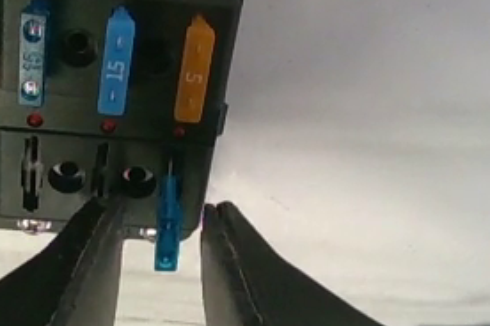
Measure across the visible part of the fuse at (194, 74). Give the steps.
Physical span ≈ 2.1 cm
Endpoints: (187, 123), (203, 18)
Span in the image = √((203 - 187)² + (123 - 18)²) = 106 px
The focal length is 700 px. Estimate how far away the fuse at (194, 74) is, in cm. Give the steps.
Distance from the camera = focal length × physical span / span in the image = 700 × 2.1 / 106 = 13.9 cm
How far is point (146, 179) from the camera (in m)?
0.153
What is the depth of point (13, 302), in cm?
8.8
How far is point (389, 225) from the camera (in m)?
0.191
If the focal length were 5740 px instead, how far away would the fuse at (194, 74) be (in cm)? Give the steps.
Distance from the camera = focal length × physical span / span in the image = 5740 × 2.1 / 106 = 113.7 cm
